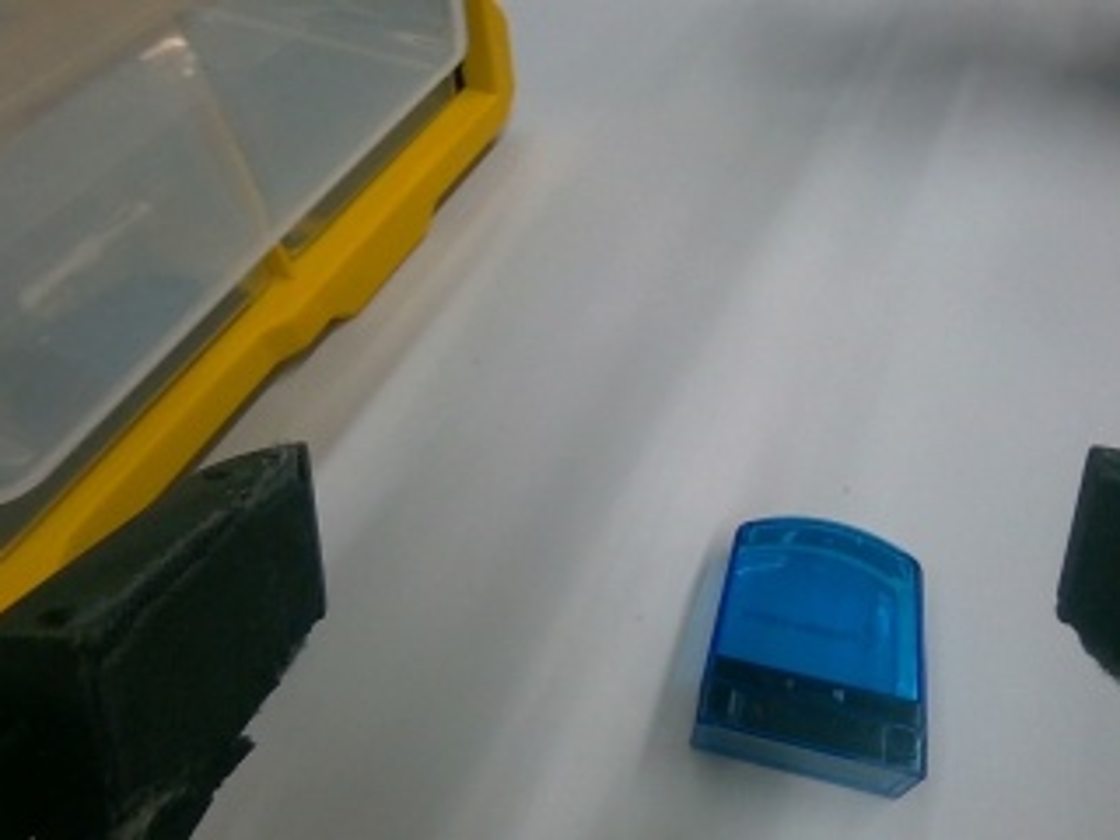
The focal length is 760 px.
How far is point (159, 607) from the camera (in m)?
0.06
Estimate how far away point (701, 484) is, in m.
0.23
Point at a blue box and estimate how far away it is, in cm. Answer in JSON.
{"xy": [810, 708], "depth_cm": 17.2}
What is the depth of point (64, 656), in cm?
5.3
